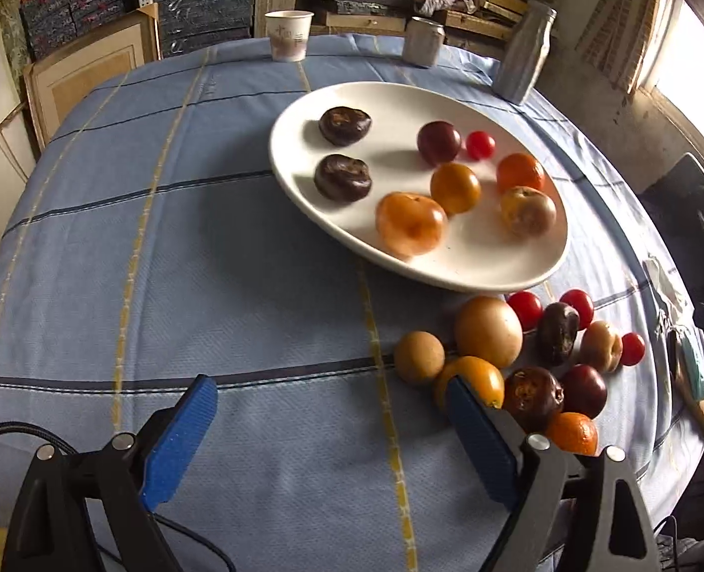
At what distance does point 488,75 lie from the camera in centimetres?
48.0

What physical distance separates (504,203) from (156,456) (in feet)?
0.836

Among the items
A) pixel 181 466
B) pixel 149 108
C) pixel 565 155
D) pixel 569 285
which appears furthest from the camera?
pixel 565 155

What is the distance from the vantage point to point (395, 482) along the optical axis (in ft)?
0.449

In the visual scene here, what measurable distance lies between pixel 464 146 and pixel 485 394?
25.4cm

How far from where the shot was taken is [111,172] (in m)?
0.218

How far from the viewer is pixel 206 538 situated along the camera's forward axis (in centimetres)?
10.5

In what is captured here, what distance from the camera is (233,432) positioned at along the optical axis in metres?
0.139

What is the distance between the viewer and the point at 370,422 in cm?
15.2

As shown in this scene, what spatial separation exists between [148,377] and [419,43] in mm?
570

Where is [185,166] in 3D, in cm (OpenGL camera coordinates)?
(-14.6, 10.8, -23.0)

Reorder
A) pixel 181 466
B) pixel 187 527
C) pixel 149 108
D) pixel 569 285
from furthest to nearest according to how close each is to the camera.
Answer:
1. pixel 149 108
2. pixel 569 285
3. pixel 187 527
4. pixel 181 466

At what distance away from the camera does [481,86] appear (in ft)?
1.416

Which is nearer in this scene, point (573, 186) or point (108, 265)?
point (108, 265)

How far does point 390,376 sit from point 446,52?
0.648 metres

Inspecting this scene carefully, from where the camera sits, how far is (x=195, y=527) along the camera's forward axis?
0.107 meters

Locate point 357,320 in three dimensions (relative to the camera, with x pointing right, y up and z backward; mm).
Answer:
(3, -20, -180)

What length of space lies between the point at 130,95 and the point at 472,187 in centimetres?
48.0

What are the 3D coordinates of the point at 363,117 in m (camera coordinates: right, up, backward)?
(0.012, 0.148, -0.241)

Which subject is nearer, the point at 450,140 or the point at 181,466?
the point at 181,466

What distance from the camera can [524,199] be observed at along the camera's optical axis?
199 millimetres

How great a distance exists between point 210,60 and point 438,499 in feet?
2.039

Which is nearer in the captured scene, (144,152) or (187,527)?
(187,527)
